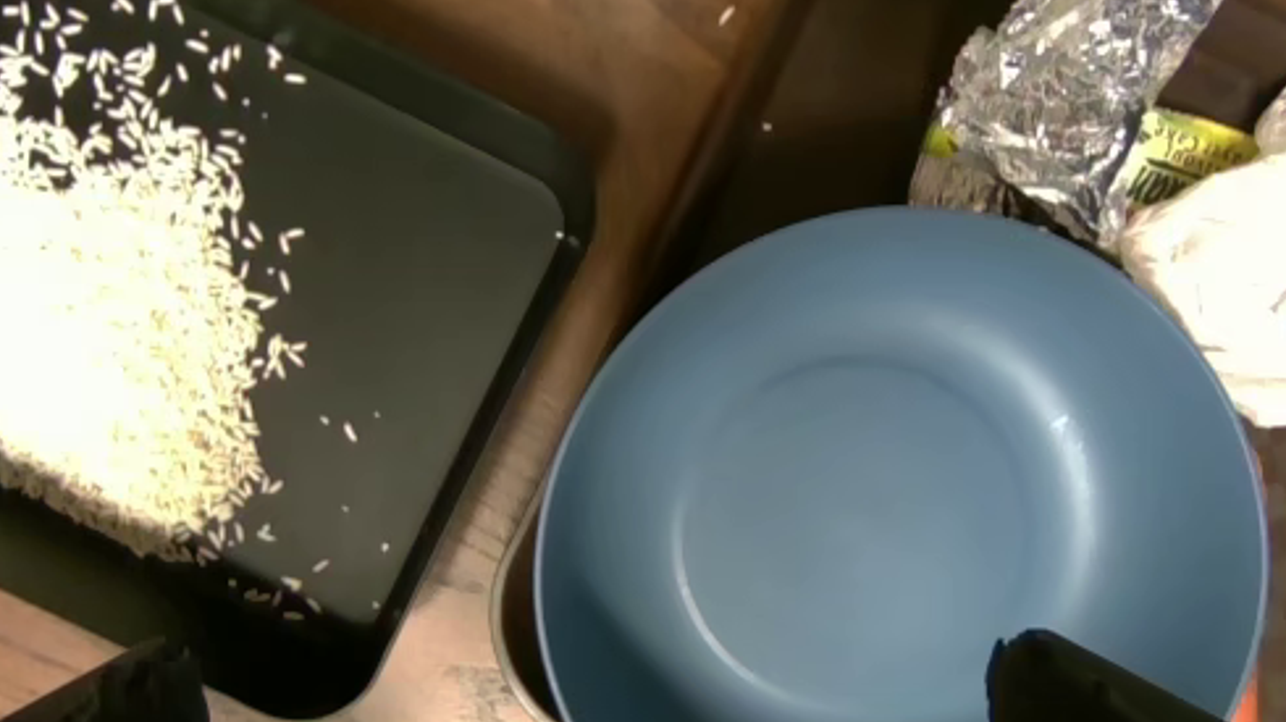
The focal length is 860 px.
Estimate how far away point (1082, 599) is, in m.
0.27
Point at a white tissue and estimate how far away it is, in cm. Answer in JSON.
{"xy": [1211, 245], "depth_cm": 24.4}
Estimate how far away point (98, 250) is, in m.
0.27
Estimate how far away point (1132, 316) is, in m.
0.23
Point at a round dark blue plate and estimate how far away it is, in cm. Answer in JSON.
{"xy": [904, 460], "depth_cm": 27.7}
